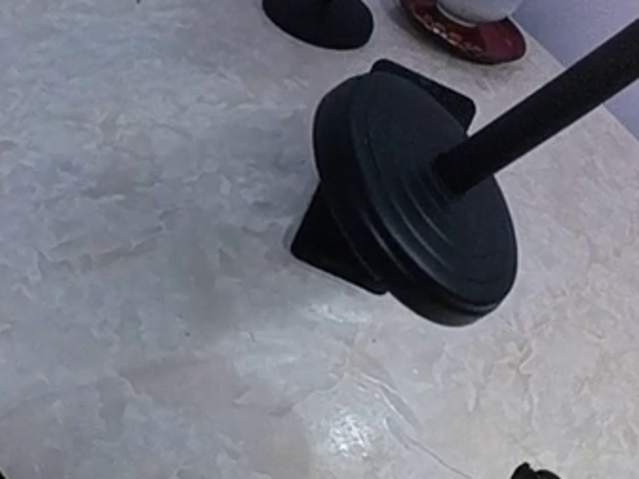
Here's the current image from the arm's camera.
- how far is the point at column 510, row 134 from the point at column 630, row 162 in real life
Answer in a sentence.
- The distance of the point at column 630, row 162 from the point at column 510, row 134 is about 50.1 cm.
- How far apart, point to point, are the point at column 309, row 27 and the point at column 263, row 23? Answer in a sentence.
- Measured in 3D, the distance from the point at column 309, row 27 to the point at column 263, row 23 is 4.3 cm.
- How much distance separates the camera from the point at column 263, row 23? Answer in a sentence.
- The camera's distance to the point at column 263, row 23 comes out to 60.1 cm.
- Find the distance between the point at column 309, row 27 and the camera. Answer in a sentence.
- The camera sees the point at column 309, row 27 at a depth of 60.2 cm.
- What depth does the camera see the point at column 328, row 400 at? Answer in a sentence.
- The distance between the lens and the point at column 328, row 400 is 36.9 cm.
- Using depth, how far is the point at column 398, row 457 from the point at column 328, row 400? Answer in a sentence.
- From the point at column 398, row 457 to the point at column 328, row 400 it is 5.1 cm.
- Is it the point at column 630, row 162 or the point at column 398, row 457 that's farther from the camera? Answer in a sentence.
- Of the point at column 630, row 162 and the point at column 398, row 457, the camera is farther from the point at column 630, row 162.
